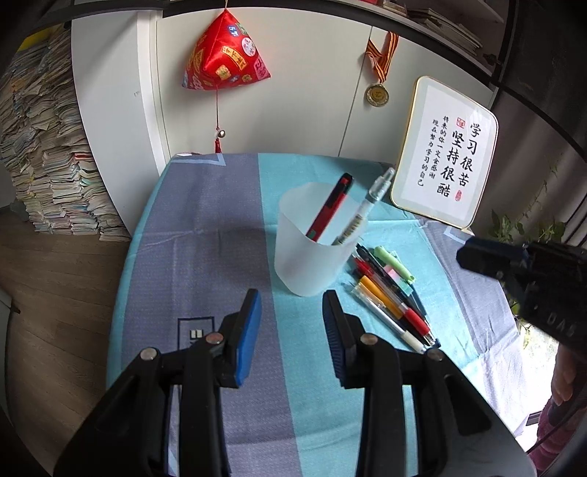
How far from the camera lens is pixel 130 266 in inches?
8.62

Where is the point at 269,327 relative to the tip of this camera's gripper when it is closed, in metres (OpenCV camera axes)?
(-0.025, 0.053, 0.080)

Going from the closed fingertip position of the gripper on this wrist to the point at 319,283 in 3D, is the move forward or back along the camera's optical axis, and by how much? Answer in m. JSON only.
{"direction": "forward", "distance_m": 0.089}

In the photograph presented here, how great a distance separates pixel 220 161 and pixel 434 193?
38.4cm

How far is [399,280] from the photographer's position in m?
0.25

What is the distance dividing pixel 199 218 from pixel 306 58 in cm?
45.7

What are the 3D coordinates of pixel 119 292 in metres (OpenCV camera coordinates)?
(-0.204, 0.062, 0.197)

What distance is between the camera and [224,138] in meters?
0.57

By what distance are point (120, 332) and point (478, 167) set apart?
58.7cm

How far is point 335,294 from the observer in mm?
115

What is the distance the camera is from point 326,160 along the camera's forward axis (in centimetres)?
41.9

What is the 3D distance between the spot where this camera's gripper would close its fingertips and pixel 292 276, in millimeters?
85

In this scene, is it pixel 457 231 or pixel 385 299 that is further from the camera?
pixel 457 231

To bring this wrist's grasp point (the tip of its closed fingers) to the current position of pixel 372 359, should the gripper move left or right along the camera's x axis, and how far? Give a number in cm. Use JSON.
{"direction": "right", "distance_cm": 2.7}

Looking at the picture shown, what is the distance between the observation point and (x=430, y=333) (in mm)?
206

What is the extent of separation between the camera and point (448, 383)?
0.05 m

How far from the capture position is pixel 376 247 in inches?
11.18

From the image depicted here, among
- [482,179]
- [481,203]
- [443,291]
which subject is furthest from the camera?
[481,203]

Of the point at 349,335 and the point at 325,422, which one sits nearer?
the point at 349,335

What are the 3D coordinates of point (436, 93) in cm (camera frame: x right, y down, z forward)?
(23.6, -24.4, 26.0)

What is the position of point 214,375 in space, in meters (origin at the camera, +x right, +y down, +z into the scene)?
(-0.027, 0.045, 0.061)

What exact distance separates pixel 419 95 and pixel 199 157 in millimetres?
404

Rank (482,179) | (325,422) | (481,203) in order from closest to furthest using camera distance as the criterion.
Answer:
(325,422) → (482,179) → (481,203)

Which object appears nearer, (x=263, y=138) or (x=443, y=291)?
(x=443, y=291)

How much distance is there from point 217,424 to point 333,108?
649mm

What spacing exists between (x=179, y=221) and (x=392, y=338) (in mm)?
302

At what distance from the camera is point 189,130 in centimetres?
53.2
